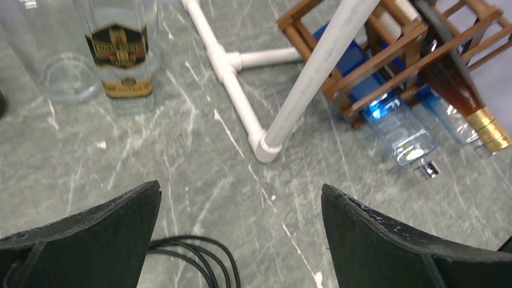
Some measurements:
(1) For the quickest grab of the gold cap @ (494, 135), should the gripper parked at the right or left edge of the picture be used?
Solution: right
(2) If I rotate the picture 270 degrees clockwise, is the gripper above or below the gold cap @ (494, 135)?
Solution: below
